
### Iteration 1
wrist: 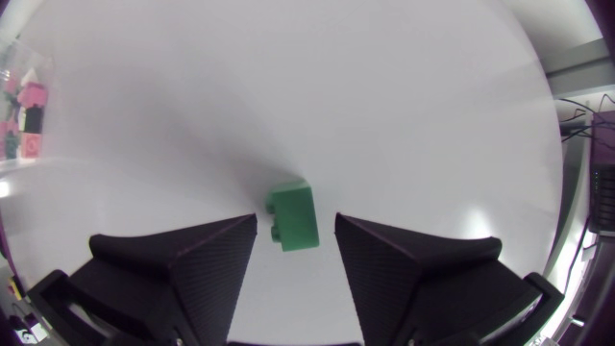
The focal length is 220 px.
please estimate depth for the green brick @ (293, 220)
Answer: 10.4 cm

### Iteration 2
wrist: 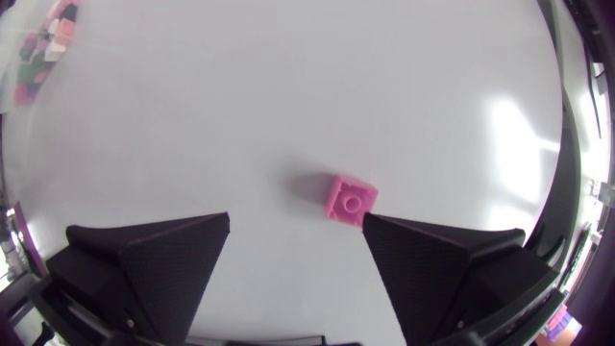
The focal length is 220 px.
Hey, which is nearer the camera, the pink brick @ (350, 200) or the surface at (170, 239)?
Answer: the surface at (170, 239)
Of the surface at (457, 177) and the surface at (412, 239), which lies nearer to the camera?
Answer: the surface at (412, 239)
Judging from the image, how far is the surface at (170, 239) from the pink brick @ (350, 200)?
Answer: 12.9 cm

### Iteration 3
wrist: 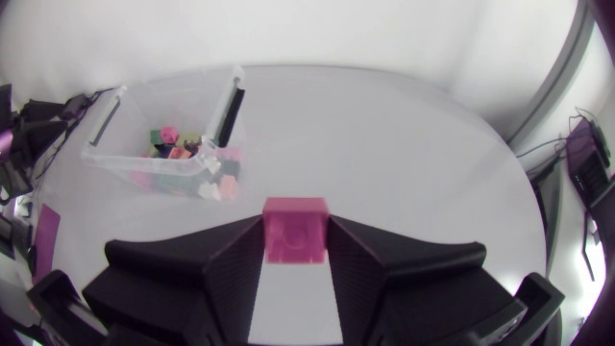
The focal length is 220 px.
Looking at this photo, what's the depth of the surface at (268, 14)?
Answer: 46.1 cm
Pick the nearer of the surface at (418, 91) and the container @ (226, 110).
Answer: the container @ (226, 110)
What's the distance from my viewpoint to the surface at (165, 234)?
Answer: 34.5 cm
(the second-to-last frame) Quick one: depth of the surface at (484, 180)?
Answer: 17.4 cm
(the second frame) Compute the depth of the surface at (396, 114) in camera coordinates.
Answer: 16.5 cm

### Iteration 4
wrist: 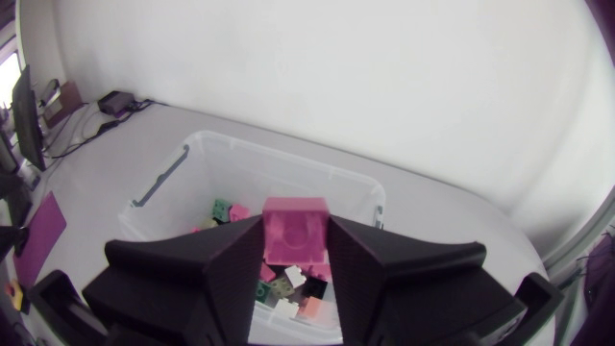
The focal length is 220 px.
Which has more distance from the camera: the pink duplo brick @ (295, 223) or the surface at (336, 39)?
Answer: the surface at (336, 39)
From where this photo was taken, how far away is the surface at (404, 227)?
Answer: 40.4 cm

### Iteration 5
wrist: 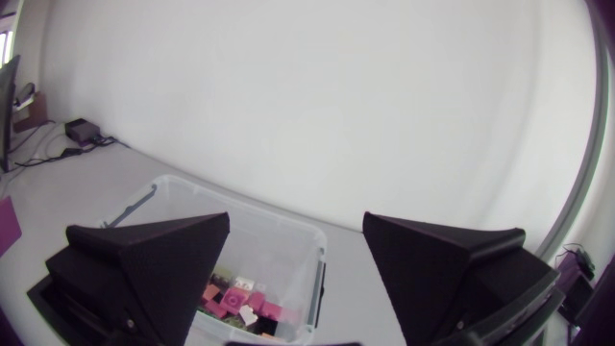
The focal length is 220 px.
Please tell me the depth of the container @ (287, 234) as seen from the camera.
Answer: 31.3 cm
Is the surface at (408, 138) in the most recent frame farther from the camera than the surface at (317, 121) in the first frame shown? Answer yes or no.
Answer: yes
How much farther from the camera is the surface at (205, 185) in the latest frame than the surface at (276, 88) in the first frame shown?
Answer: 48.7 cm
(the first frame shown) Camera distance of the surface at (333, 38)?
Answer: 13.3 cm
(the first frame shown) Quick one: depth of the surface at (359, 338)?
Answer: 14.0 cm
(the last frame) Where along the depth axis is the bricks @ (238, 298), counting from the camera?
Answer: 30.2 cm
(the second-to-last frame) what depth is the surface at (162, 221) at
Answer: 26.6 cm
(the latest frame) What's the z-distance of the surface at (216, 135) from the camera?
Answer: 58.5 cm
